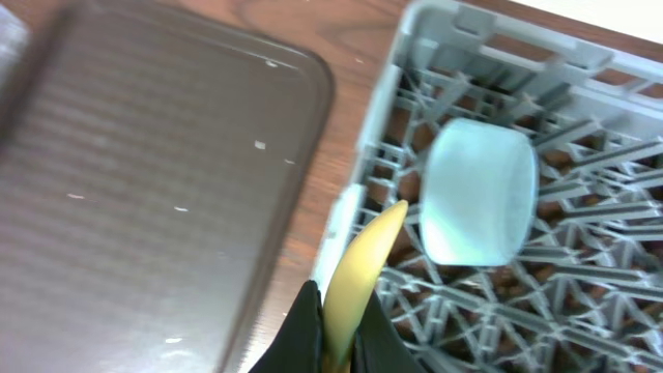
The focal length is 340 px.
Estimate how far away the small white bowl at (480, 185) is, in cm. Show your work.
Real size ≈ 10.1 cm
Opposite edges: (468, 265), (489, 124)
Size in pixels = sqrt((489 - 468)^2 + (265 - 124)^2) = 143 px
Distance = focal length * real size / size in pixels = 340 * 10.1 / 143 = 24.0 cm
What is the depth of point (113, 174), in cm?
32.5
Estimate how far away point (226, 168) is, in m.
0.330
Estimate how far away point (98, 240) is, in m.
0.314
